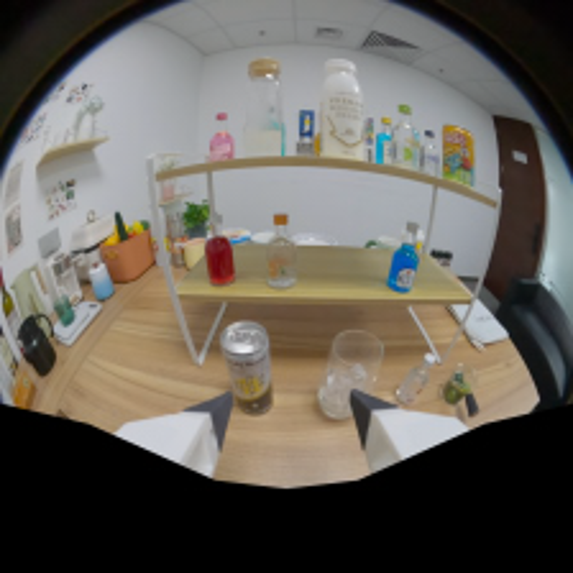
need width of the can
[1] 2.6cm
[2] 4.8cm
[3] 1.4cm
2
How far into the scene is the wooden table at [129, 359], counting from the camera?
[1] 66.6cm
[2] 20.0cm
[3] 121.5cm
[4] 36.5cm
4
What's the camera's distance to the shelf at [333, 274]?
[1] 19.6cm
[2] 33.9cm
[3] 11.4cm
2
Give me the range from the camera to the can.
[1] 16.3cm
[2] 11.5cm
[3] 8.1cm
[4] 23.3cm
4
